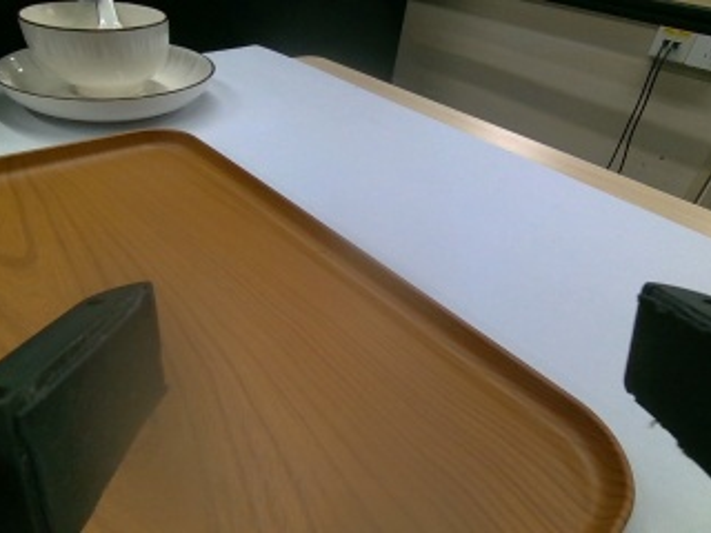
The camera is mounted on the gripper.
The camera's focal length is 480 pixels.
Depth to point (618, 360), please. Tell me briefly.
About 23.7 cm from the camera.
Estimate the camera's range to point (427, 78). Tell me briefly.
I'd estimate 162.9 cm.
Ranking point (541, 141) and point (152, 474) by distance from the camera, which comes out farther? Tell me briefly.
Point (541, 141), it's more distant.
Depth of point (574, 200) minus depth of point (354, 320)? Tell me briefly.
Roughly 13.1 cm farther from the camera.
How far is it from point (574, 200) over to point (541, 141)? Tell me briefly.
Around 119.9 cm.
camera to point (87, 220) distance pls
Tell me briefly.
The depth is 28.0 cm.
